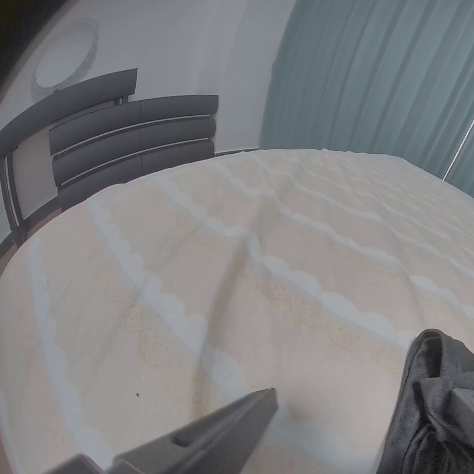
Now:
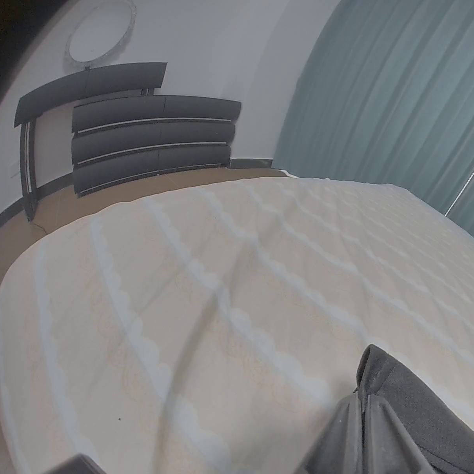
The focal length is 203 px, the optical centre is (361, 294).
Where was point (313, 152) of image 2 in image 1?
[299, 135]
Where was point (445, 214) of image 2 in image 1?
[443, 178]
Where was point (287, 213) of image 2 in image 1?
[297, 176]
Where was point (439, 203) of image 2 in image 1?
[435, 168]
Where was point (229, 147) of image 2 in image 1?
[212, 142]
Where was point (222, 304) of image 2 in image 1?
[252, 252]
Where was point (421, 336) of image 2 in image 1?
[457, 276]
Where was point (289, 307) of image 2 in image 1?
[325, 250]
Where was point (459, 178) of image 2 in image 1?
[452, 141]
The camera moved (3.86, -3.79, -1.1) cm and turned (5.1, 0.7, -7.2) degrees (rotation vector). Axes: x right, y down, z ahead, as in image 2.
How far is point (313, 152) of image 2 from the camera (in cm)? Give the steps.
Same point in image 1: (299, 135)
Lens distortion: too large to triangulate
Depth ≈ 152.6 cm
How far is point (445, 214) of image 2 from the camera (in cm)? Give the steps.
Same point in image 1: (443, 178)
Lens distortion: too large to triangulate
Depth ≈ 130.0 cm
